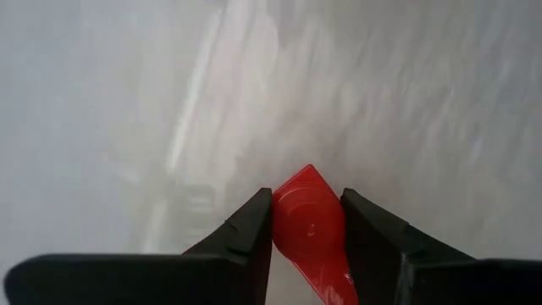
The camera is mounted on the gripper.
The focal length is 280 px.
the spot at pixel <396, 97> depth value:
143 millimeters.
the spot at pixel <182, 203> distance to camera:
135 millimeters.
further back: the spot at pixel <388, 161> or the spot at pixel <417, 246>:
The spot at pixel <388, 161>.
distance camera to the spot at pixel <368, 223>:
74 millimeters.
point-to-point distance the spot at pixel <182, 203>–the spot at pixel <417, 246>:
106 millimeters.
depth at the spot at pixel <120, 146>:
134 millimeters.
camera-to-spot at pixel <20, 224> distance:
130 millimeters.
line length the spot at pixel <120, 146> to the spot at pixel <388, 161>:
135 millimeters.
